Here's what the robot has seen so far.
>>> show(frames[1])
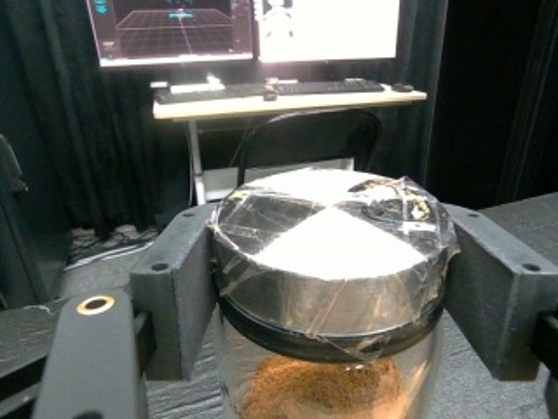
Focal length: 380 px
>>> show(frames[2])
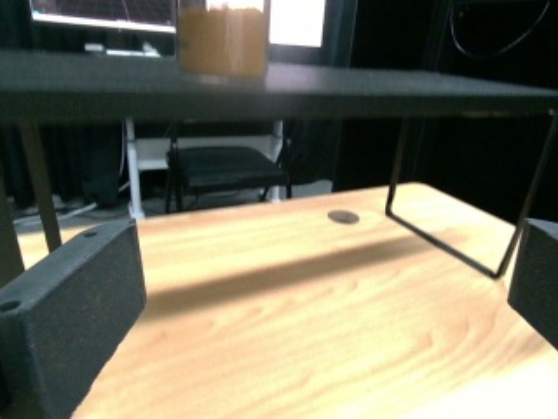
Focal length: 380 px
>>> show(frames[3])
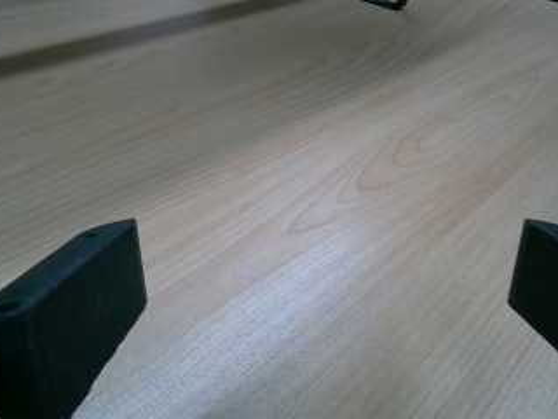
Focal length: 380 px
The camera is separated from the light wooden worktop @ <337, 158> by 29.2 centimeters.
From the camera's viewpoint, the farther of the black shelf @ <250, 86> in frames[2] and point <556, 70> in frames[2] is point <556, 70> in frames[2].
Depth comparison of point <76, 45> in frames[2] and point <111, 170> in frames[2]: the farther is point <111, 170> in frames[2].
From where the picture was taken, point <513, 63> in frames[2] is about 119.9 centimeters away.
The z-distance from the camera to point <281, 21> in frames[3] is 53.4 centimeters.
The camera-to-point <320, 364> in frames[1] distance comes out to 7.1 centimeters.
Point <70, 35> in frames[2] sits 172.7 centimeters from the camera.
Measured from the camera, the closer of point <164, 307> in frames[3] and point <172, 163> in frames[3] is point <164, 307> in frames[3].
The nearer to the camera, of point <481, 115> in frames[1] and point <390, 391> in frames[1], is point <390, 391> in frames[1].
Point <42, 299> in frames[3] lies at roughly 6.0 centimeters from the camera.
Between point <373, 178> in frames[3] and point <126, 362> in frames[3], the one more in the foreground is point <126, 362> in frames[3].
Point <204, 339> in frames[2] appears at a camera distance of 30.5 centimeters.
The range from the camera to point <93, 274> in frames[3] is 7.2 centimeters.
